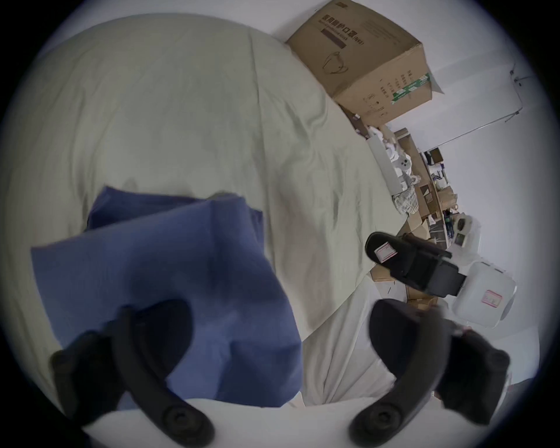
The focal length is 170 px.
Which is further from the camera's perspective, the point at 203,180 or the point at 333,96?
the point at 333,96

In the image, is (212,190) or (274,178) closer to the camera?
(212,190)

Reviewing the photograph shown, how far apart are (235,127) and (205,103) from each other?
0.062 metres

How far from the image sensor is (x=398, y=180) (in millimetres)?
586

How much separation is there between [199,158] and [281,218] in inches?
4.92

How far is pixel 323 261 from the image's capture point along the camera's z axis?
24.5 cm

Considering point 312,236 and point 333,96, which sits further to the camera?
point 333,96

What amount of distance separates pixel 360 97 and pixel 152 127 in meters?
0.788

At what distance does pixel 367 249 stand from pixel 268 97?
1.072 feet

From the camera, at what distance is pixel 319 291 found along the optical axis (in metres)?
0.230

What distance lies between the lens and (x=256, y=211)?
0.194 metres

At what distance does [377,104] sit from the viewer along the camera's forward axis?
0.595 meters

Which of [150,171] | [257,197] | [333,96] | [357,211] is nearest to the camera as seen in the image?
[150,171]

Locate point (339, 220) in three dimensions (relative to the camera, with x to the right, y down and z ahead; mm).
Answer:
(111, -8, 297)

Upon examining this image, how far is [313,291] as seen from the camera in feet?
0.729

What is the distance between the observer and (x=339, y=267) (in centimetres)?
26.8

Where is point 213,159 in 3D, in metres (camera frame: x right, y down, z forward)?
(-0.079, -0.077, 0.175)

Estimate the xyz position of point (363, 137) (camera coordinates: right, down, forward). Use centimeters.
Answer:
(36.8, -38.7, 61.2)

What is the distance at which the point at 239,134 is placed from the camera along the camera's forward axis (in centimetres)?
20.6

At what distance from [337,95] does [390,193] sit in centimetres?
47.7

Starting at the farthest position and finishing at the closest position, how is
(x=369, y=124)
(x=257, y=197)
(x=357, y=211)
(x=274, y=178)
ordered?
1. (x=369, y=124)
2. (x=357, y=211)
3. (x=274, y=178)
4. (x=257, y=197)

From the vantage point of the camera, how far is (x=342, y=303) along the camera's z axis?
0.261 meters

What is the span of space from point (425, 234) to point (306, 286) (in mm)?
1502
